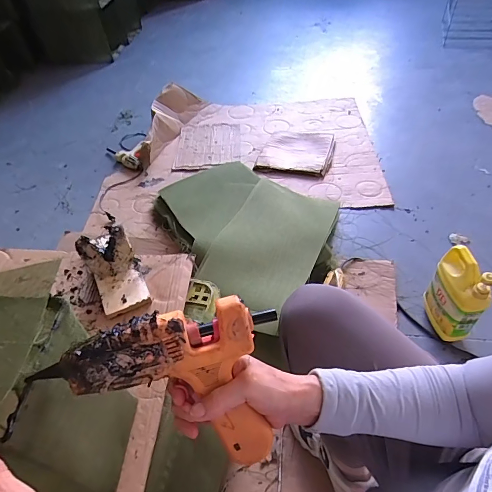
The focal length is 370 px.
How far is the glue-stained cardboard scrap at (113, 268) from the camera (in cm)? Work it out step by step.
Endpoints: (109, 219), (147, 304)
Real size ≈ 16.4 cm
Apparent size = √((147 − 109)² + (304 − 219)²) = 93 px
Depth = focal length × real size / apparent size = 370 × 16.4 / 93 = 65.2 cm
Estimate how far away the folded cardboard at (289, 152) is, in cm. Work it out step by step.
Endpoints: (260, 152), (332, 159)
Real size ≈ 29.2 cm
Apparent size = √((332 − 260)² + (159 − 152)²) = 72 px
Depth = focal length × real size / apparent size = 370 × 29.2 / 72 = 150.1 cm
